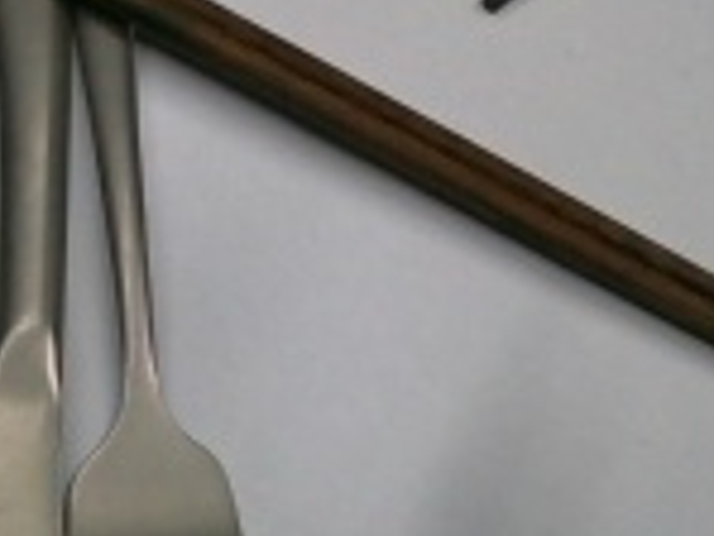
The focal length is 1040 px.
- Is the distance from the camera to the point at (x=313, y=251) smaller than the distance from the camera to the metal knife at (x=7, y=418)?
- No
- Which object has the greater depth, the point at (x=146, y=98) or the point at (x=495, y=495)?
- The point at (x=146, y=98)
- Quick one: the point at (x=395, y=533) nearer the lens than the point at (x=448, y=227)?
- Yes
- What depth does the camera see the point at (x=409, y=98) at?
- 8.1 in
